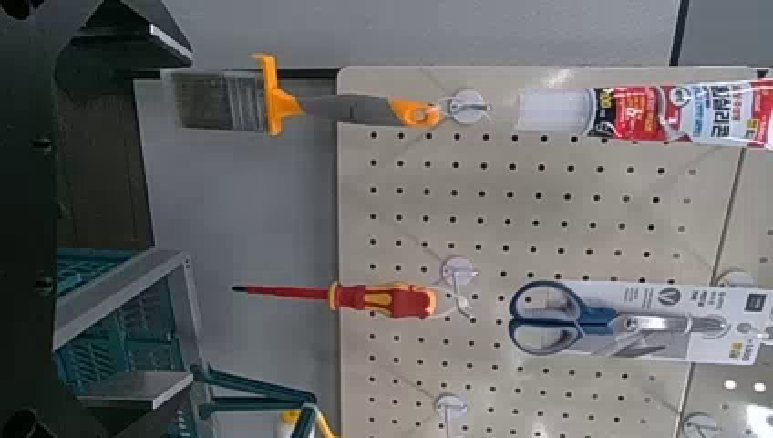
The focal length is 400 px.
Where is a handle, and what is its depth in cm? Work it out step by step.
Location: (350, 108)
Endpoints: (297, 103), (440, 117)
Span in the image = √((440 - 297)² + (117 - 103)²) = 144 px
Actual span ≈ 11.9 cm
Distance from the camera = focal length × actual span / span in the image = 400 × 11.9 / 144 = 33.1 cm
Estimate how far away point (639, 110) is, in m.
0.287
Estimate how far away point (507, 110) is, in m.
0.393
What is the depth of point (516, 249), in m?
0.423
